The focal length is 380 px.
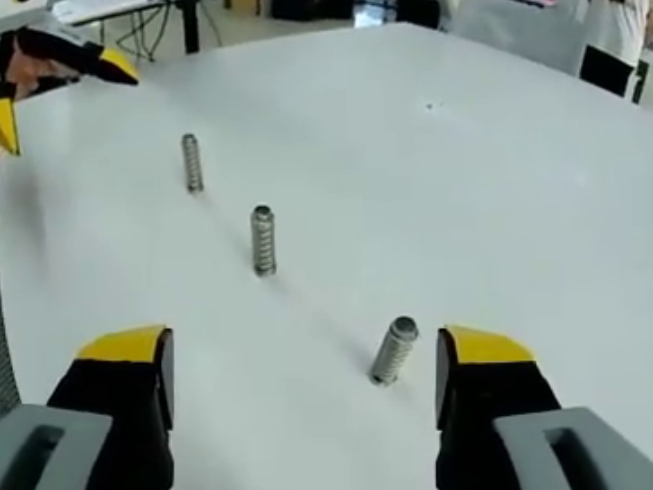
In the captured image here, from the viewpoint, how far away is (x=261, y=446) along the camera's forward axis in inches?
7.33

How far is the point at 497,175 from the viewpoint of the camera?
0.405m

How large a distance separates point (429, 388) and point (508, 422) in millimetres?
162

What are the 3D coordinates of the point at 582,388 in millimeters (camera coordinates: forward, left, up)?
(209, -177, -110)

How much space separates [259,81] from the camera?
58.1cm

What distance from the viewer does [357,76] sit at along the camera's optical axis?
629 millimetres

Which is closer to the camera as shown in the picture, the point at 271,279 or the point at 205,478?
the point at 205,478

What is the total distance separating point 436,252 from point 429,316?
0.068 m

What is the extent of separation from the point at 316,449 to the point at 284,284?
124mm

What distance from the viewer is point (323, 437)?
7.63 inches

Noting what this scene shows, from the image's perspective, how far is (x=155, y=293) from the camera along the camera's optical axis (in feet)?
0.835

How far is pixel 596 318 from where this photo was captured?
0.828ft

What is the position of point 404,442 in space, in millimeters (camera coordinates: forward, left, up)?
(192, -45, -113)

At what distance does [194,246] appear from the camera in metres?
0.294

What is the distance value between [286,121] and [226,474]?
41.5 centimetres

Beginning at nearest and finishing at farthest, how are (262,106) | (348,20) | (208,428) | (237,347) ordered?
(208,428) < (237,347) < (262,106) < (348,20)

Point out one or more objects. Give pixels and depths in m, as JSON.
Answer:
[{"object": "leaning spring", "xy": [393, 352], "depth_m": 0.197}]

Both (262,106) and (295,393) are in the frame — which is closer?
(295,393)
